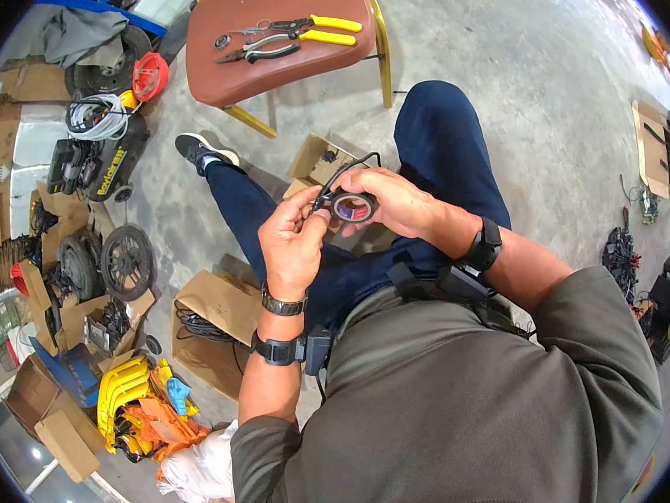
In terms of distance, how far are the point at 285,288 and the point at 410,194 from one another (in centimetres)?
17.6

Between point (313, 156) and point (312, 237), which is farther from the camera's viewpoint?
point (313, 156)

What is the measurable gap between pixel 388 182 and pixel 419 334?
0.551ft

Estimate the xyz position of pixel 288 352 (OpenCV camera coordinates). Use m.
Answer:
(-0.059, 0.129, 0.310)

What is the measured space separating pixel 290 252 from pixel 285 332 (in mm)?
106

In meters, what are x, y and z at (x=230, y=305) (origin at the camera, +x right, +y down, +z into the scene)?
(-0.333, 0.172, 0.760)

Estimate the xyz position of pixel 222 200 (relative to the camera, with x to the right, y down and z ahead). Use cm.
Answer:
(-32.7, -15.0, 69.2)

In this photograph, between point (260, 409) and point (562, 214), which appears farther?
point (562, 214)

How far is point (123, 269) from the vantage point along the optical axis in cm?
101.1

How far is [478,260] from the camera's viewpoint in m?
0.274

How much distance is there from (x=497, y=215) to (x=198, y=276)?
2.769 feet

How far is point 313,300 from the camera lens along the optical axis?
487mm

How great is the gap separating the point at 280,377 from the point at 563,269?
394 mm

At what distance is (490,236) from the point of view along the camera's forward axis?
0.262 meters

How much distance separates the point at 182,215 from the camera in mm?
992

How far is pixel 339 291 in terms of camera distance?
0.461 m

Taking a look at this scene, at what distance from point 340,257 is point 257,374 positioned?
10.36 inches

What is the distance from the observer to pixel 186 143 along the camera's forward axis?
755 millimetres

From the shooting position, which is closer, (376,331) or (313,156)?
(376,331)

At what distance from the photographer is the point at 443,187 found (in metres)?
0.352

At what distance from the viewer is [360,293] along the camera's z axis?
1.373 feet
